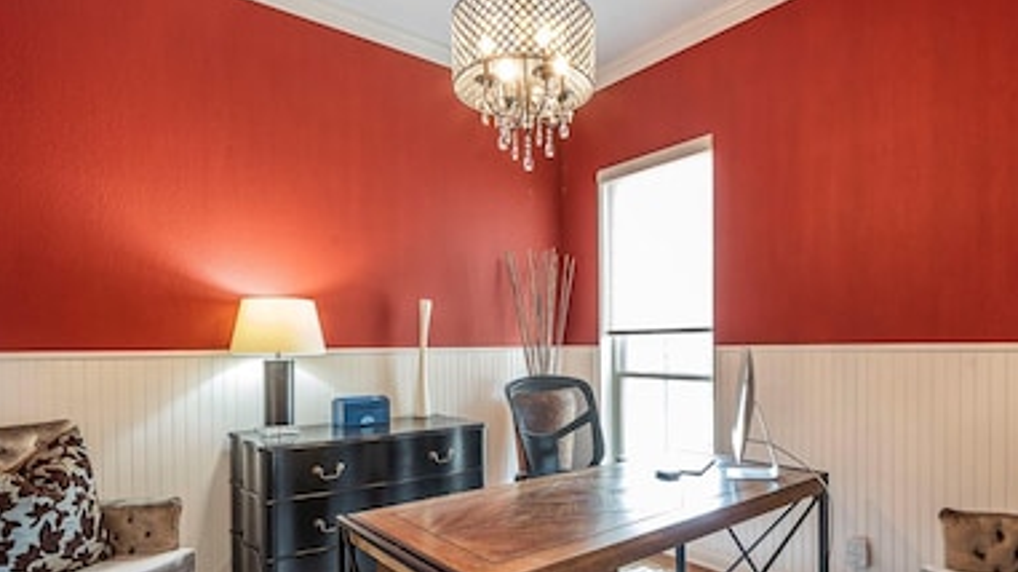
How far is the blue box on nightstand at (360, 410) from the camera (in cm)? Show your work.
Endpoints: (330, 413), (391, 411)
Physical span ~ 28.8 cm
Apparent span = sqrt((391 - 330)**2 + (413 - 411)**2) = 61 px
Focal length ~ 650 px
Distance = focal length * physical span / apparent span = 650 * 28.8 / 61 = 306.9 cm
